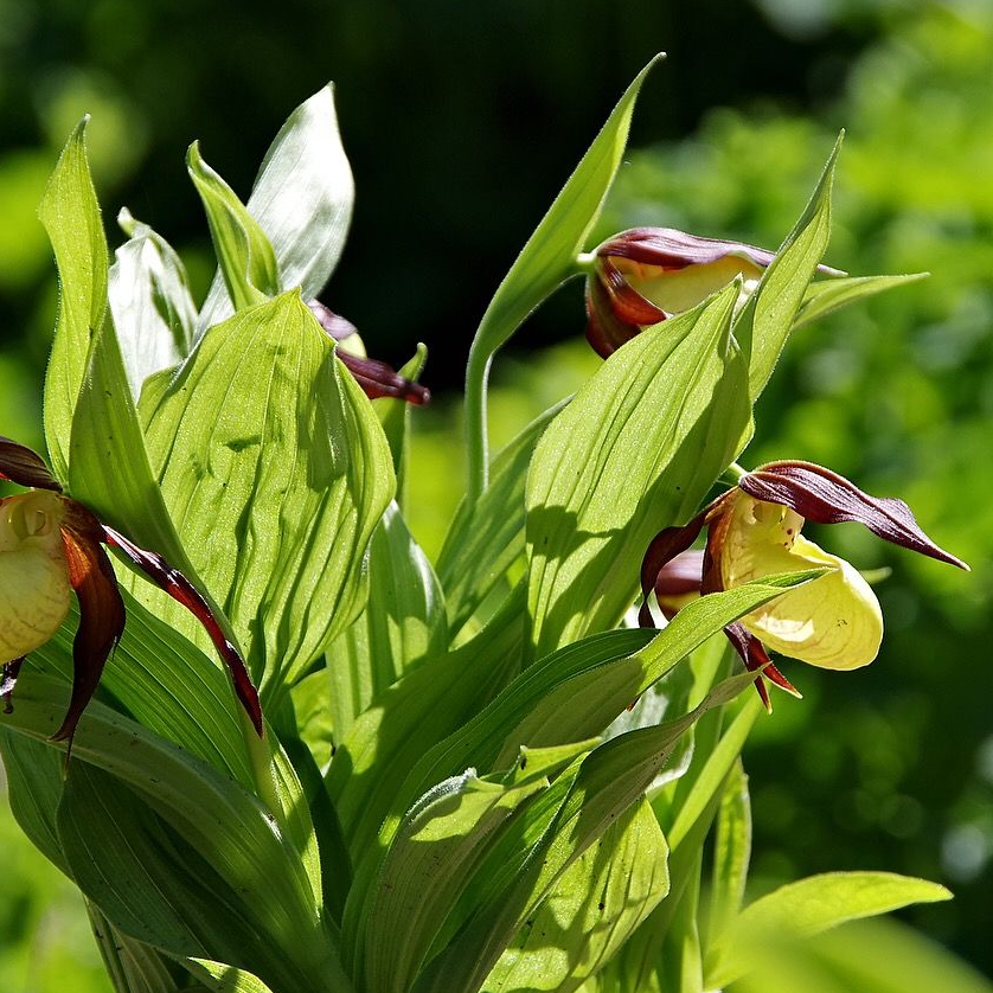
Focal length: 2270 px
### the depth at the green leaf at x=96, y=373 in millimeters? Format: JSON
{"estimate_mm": 410}

